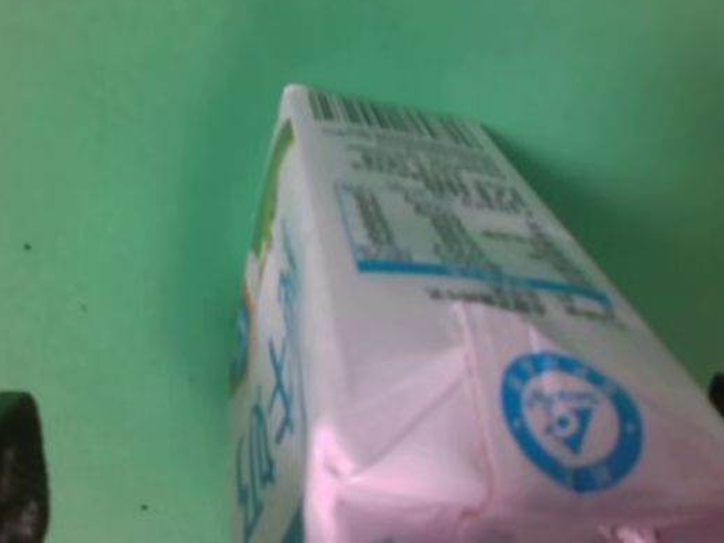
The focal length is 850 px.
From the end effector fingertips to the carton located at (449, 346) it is 4.0 cm.
